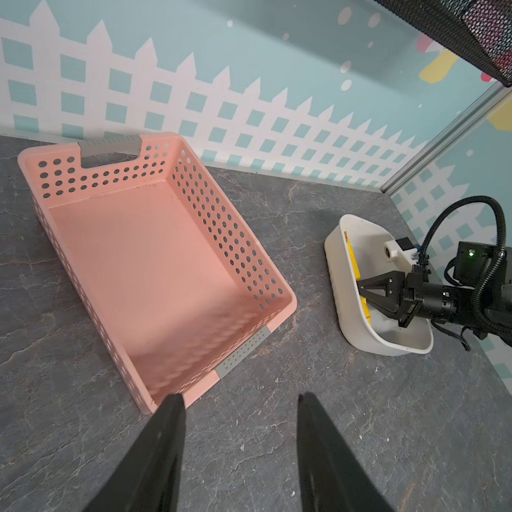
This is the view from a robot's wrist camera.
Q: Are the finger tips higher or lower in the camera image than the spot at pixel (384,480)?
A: higher
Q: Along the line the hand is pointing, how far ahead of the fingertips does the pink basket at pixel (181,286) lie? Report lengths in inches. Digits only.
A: 10.6
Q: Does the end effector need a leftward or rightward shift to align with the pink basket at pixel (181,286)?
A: left
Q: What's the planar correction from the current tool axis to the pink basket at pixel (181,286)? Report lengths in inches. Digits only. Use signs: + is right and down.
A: [-3.0, 5.3]
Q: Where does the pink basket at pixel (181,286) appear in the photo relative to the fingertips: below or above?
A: above
